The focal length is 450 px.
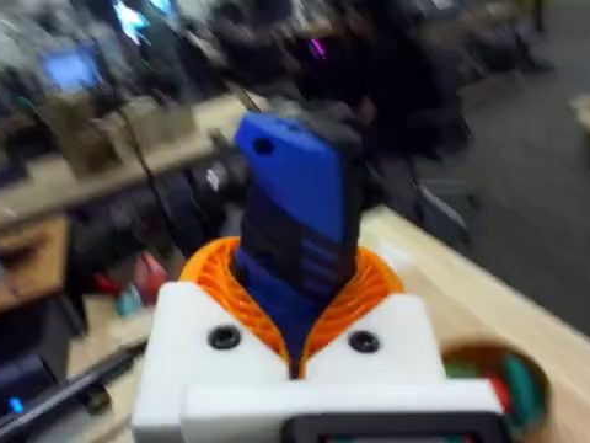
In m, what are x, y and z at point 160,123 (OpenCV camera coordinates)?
(-0.714, -0.519, 2.357)

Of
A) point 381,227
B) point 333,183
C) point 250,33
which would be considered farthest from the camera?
point 250,33

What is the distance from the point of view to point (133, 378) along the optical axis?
2.582ft

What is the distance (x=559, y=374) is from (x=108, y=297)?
2.988 feet

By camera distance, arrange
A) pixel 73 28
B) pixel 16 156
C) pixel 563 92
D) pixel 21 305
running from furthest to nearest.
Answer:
1. pixel 73 28
2. pixel 563 92
3. pixel 16 156
4. pixel 21 305

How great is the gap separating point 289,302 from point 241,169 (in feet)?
9.586

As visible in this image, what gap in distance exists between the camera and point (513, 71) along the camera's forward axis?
515.1 centimetres

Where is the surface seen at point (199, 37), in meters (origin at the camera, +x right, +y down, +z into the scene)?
(-1.233, -2.379, 5.746)

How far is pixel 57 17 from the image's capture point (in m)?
4.910

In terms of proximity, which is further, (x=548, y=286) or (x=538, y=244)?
(x=538, y=244)

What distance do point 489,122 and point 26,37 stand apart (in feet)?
15.582

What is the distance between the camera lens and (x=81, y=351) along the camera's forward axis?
881mm

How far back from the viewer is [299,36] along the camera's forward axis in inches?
165.33

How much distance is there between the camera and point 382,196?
2.601 metres

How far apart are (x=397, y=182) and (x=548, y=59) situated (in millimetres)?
3758

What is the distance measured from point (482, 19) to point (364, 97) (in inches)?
123.91

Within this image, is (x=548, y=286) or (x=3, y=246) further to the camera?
(x=548, y=286)

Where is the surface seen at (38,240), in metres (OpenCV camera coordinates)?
(-0.916, 0.068, 1.584)

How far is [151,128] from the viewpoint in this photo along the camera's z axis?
2.329m

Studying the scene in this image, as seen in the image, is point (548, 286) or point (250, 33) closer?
point (548, 286)

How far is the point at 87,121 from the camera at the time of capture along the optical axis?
2.122 m

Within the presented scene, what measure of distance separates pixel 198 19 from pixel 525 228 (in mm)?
4747

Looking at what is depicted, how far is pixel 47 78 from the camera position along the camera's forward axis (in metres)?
4.589
